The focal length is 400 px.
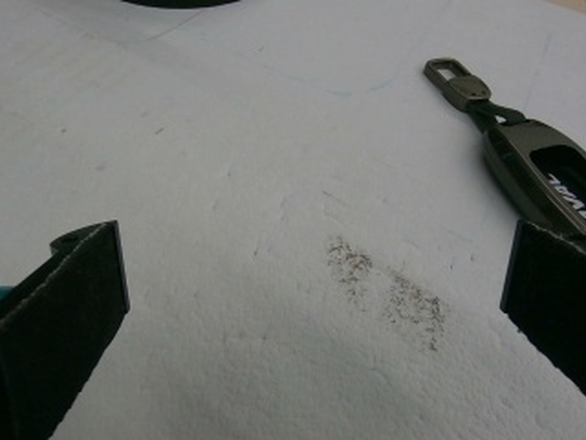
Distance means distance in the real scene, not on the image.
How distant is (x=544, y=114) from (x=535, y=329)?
0.184m

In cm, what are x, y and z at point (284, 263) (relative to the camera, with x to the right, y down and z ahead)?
(-0.3, 1.6, 15.1)

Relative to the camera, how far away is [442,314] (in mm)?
147

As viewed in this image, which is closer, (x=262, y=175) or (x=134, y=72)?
(x=262, y=175)

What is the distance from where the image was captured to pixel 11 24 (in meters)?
0.223

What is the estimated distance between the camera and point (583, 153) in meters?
0.181

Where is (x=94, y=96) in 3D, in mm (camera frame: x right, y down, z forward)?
(-100, -62, 194)

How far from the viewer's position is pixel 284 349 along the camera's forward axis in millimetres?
132

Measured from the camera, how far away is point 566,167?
0.184 m

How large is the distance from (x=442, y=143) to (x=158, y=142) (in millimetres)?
137

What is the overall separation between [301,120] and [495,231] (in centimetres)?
10.2

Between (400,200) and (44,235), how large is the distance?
0.476 feet

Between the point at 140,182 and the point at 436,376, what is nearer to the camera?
the point at 436,376

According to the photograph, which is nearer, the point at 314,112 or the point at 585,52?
the point at 314,112

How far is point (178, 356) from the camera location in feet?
0.416

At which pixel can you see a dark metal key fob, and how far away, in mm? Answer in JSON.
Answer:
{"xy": [564, 184], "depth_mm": 181}

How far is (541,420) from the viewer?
129 mm

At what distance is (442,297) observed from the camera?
5.93 inches
